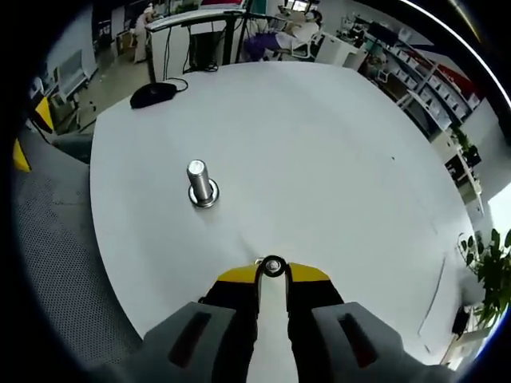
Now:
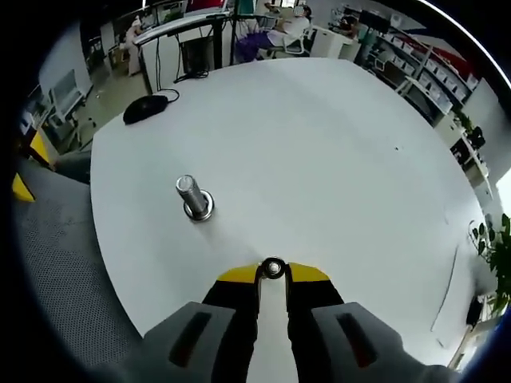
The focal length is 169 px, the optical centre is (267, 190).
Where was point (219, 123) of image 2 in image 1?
[227, 116]
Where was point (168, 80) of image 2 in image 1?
[175, 71]
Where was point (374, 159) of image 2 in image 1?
[372, 166]
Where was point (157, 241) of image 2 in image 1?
[157, 226]
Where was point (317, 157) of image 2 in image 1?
[319, 158]
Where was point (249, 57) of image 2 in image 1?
[256, 56]
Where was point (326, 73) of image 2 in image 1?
[331, 80]
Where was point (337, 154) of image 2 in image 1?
[337, 157]
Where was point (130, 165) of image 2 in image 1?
[134, 149]
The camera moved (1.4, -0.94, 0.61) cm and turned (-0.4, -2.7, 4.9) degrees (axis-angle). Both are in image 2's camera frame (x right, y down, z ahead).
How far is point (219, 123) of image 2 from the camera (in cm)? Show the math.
In image 1: (227, 116)
Lens distortion: too large to triangulate
Estimated depth ≈ 26.7 cm
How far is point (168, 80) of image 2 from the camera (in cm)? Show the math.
In image 1: (175, 71)
Lens distortion: too large to triangulate
Estimated depth ≈ 130.2 cm
